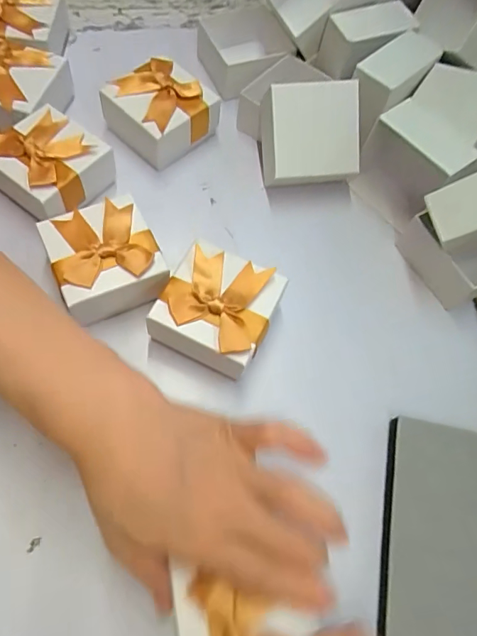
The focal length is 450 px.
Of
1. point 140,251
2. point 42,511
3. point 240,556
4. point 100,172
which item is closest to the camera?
point 240,556

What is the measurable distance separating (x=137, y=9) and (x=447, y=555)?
545 millimetres

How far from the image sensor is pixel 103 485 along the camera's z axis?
20.3 centimetres

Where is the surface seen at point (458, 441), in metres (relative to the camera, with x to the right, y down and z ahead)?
(0.135, 0.077, 0.284)

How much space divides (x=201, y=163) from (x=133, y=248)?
0.13 metres

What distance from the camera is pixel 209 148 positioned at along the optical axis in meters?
0.39

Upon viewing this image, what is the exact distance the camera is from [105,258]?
287 mm

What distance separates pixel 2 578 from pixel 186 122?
336 millimetres

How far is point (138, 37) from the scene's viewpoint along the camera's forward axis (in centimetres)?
45.0

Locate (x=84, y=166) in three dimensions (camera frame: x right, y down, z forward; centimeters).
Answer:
(-11.4, -11.0, 32.4)

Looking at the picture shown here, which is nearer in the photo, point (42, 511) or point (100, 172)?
point (42, 511)

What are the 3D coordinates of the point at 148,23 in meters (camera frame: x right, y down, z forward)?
(-0.092, -0.294, 0.457)

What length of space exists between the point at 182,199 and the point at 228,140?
7.3 cm

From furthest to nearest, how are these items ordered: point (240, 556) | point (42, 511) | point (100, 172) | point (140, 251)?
1. point (100, 172)
2. point (140, 251)
3. point (42, 511)
4. point (240, 556)

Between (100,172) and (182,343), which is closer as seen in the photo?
(182,343)

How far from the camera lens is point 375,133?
353 millimetres

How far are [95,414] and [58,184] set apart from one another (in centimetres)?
18.7

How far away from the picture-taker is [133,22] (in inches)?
17.88

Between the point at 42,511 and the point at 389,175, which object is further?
the point at 389,175

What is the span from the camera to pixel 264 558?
0.672 feet

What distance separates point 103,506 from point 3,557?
9.0 cm

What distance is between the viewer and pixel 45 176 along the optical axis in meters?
0.31

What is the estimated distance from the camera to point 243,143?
39.7 centimetres
